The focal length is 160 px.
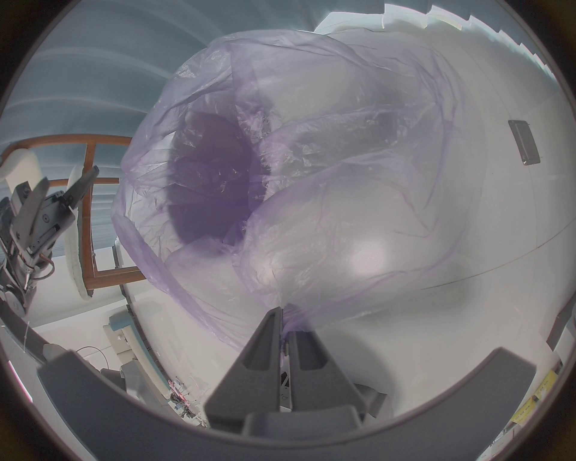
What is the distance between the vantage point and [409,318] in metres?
0.27

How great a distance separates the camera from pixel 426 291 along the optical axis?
0.25 metres

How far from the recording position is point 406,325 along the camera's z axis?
27.0 cm

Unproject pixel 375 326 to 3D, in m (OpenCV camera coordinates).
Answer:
(0.208, 0.226, 0.305)

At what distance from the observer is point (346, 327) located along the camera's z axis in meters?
0.34

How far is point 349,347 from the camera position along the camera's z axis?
339 mm

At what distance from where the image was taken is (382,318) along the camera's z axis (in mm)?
296

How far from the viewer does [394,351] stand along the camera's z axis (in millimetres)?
284

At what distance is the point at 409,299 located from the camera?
0.27 m

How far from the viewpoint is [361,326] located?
0.32 meters
